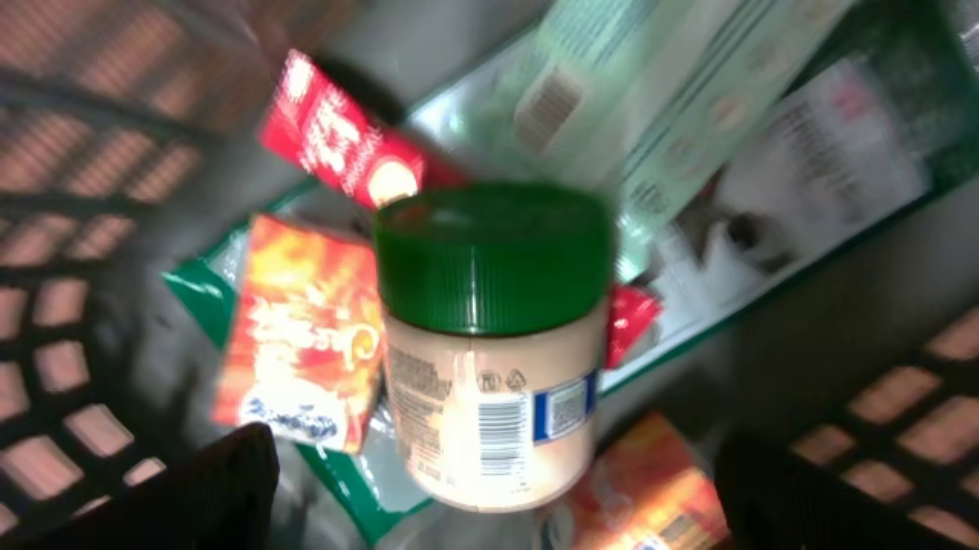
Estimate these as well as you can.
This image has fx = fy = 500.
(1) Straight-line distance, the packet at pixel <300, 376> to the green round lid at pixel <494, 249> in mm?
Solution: 85
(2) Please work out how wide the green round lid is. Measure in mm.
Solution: 67
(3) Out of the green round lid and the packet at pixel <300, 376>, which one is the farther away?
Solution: packet
